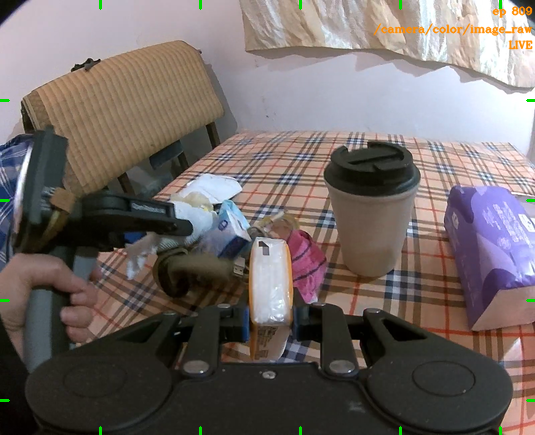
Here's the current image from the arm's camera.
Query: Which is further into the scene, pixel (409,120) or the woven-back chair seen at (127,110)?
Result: pixel (409,120)
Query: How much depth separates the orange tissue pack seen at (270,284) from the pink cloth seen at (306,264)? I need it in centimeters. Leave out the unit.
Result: 8.2
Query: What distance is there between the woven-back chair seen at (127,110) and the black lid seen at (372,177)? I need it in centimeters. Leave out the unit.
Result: 85.7
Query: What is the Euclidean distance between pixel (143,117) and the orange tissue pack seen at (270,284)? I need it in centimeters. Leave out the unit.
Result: 88.5
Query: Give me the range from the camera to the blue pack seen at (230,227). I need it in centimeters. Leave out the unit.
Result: 26.0
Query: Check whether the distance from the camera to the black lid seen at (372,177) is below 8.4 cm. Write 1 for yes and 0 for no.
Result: 0
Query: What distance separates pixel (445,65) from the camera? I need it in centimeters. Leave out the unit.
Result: 59.9
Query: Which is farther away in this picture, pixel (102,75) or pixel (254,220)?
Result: pixel (102,75)
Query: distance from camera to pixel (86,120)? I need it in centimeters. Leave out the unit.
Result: 57.9
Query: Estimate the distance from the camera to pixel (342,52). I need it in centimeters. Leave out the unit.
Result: 76.6
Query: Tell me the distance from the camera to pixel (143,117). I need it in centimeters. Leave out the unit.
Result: 73.9
